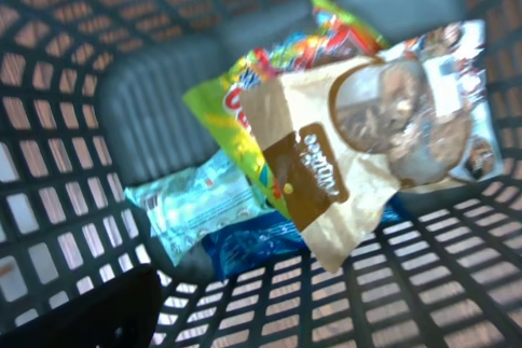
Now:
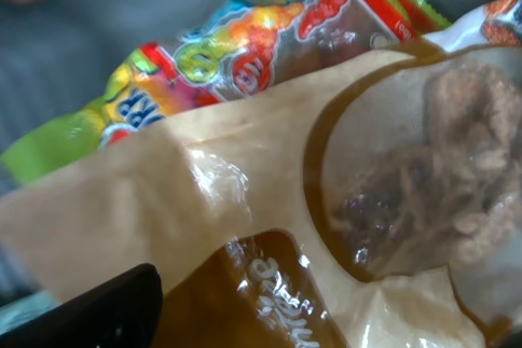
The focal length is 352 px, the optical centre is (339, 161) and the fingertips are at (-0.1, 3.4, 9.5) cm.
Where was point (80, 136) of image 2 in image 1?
[217, 90]
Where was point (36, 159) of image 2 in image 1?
[198, 100]
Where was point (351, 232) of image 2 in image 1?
[345, 130]
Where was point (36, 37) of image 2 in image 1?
[192, 44]
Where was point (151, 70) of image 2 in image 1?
[256, 60]
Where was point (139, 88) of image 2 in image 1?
[250, 68]
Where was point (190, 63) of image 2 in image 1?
[276, 58]
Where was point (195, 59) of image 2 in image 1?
[278, 57]
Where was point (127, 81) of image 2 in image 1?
[244, 64]
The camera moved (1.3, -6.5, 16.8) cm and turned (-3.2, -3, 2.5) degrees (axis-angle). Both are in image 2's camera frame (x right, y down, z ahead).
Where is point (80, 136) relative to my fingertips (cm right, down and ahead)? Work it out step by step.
Same point in image 1: (217, 90)
Lens distortion: small
Corrected for the turn = (217, 90) rotated by (3.2, 3, -2.5) degrees = (233, 76)
Shift in x = 233 - 80 = 153 px
Pixels from centre = 233 - 339 = -106 px
Depth = (focal length × move right - pixels from centre × move ahead) / shift = (352 × 1.3 - (-106) × 16.8) / 153 = (457.6 - (-1780.8)) / 153 = 2238.4 / 153 = 14.6 cm
Right of the camera ≈ -10.9 cm
Down from the camera ≈ -1.1 cm
Offset = (right, down, depth) - fingertips = (-10.9, -1.1, 14.6) - (-0.1, 3.4, 9.5) = (-10.8, -4.5, 5.1) cm
Between the fingers? no
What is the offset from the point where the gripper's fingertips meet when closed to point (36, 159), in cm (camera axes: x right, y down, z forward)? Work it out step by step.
Same point in image 1: (198, 100)
Lens distortion: small
Corrected for the turn = (198, 100) rotated by (3.2, 3, -2.5) degrees = (215, 87)
Shift in x = 215 - 36 = 179 px
Pixels from centre = 215 - 339 = -124 px
Depth = (focal length × move right - pixels from centre × move ahead) / shift = (352 × 1.3 - (-124) × 16.8) / 179 = (457.6 - (-2083.2)) / 179 = 2540.8 / 179 = 14.2 cm
Right of the camera ≈ -12.4 cm
Down from the camera ≈ -0.1 cm
Offset = (right, down, depth) - fingertips = (-12.4, -0.1, 14.2) - (-0.1, 3.4, 9.5) = (-12.3, -3.5, 4.7) cm
Between the fingers? no
